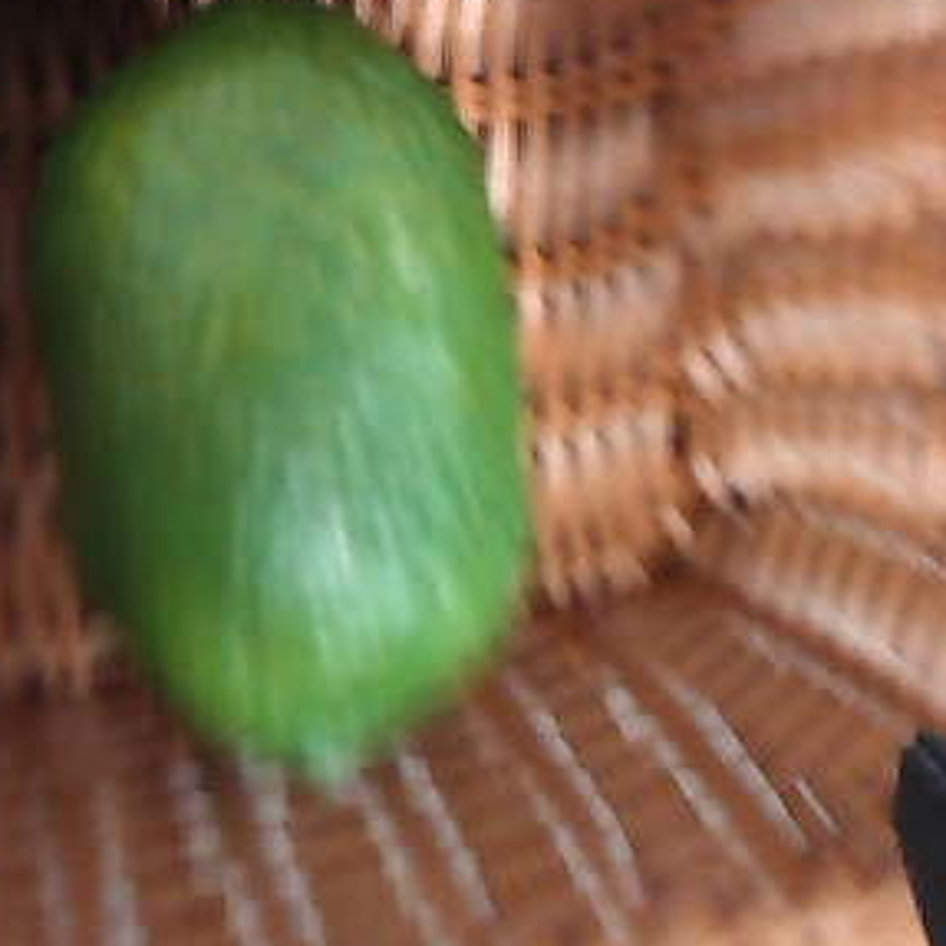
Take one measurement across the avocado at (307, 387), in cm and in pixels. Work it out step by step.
Real size ≈ 5.3 cm
Endpoints: (55, 422), (519, 358)
Size in the image = sqrt((519 - 55)^2 + (422 - 358)^2) = 468 px
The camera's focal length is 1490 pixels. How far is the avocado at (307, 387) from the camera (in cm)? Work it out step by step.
Distance = focal length * real size / size in the image = 1490 * 5.3 / 468 = 16.9 cm
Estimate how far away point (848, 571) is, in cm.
19.5
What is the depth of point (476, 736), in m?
0.19
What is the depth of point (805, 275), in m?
0.20
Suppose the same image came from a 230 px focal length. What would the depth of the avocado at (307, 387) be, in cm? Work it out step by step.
Distance = focal length * real size / size in the image = 230 * 5.3 / 468 = 2.6 cm
